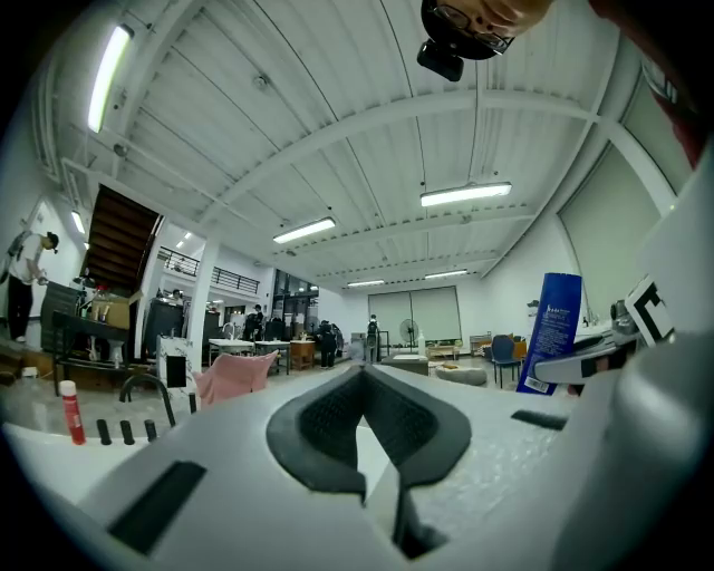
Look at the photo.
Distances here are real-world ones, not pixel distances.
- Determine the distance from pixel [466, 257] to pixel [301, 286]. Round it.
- 5.37m
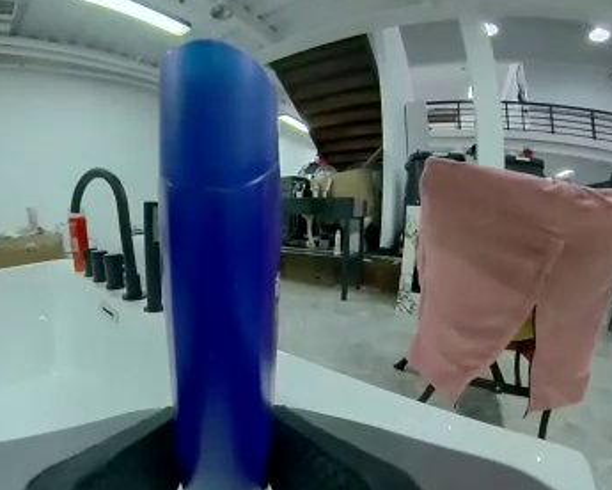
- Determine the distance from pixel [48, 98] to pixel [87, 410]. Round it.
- 3.34m
